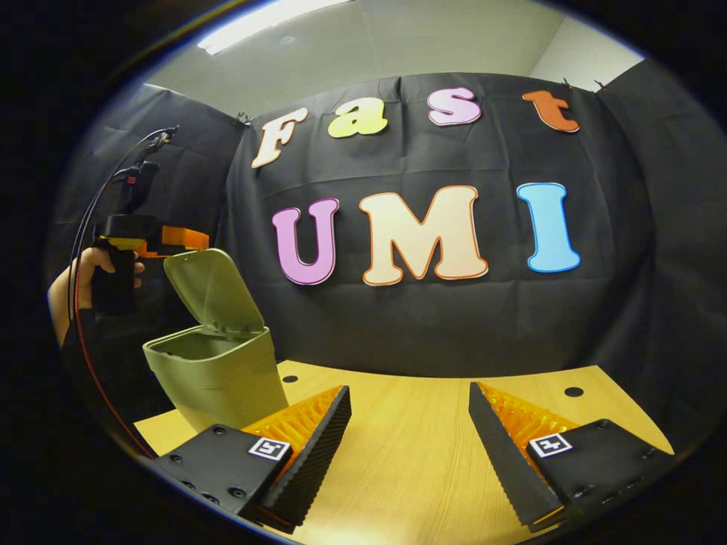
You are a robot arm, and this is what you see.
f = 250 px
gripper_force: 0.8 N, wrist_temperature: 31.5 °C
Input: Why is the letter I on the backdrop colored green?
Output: The letter I isn't green; it's blue.
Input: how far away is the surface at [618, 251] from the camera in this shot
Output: 40.4 cm
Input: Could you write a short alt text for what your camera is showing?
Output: A fisheye view of a gripper's two jaws over a wooden table, with an open green bin and colorful letters on a black cloth backdrop.
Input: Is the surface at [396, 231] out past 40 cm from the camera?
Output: Yes
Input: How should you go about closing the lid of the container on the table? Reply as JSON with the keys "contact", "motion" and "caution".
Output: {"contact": "the raised lid, near its free edge", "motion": "swing it gently down about its hinge until it rests on the rim", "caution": "keep clear of the person's hand and the other gripper nearby, and don't tip the container"}
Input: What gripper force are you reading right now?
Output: 0.8 N
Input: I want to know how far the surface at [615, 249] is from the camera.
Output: 40.9 cm
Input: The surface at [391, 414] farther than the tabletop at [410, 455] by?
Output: 16.2 cm
